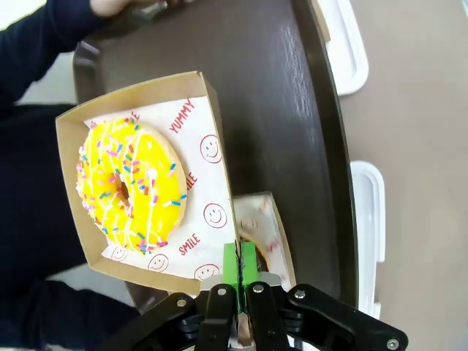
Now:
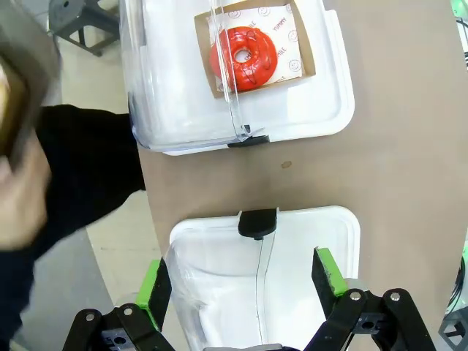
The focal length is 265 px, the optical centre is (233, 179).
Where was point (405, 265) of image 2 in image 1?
[432, 228]
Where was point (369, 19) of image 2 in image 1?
out of view
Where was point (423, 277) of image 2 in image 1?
[452, 243]
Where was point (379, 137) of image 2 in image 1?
[396, 97]
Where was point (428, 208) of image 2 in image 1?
[450, 168]
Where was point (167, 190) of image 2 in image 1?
hidden
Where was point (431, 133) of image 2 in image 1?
[445, 94]
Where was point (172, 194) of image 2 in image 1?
hidden
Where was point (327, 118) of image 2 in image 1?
[346, 80]
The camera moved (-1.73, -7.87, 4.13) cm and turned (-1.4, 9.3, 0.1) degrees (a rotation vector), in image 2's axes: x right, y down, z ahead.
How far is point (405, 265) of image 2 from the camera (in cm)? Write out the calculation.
Same point in image 1: (432, 228)
Lens distortion: too large to triangulate
Depth ≈ 39.4 cm
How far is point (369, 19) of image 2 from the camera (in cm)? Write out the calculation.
Same point in image 1: out of view, so can't triangulate
Depth ≈ 31.6 cm
